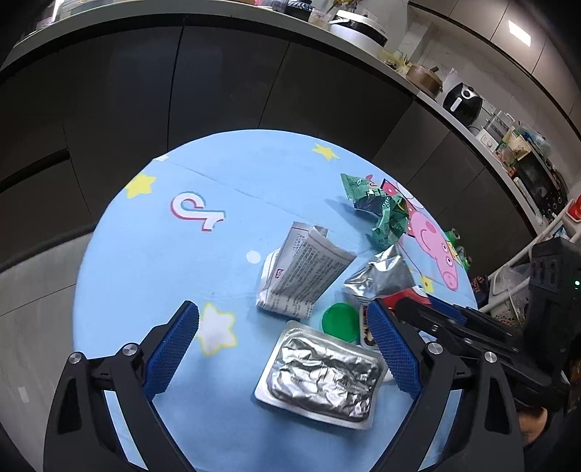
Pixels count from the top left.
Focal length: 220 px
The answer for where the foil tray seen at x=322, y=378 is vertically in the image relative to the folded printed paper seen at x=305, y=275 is down.
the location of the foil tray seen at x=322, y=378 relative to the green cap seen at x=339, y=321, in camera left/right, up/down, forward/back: 2.0 cm left, 3.1 cm down and 4.3 cm back
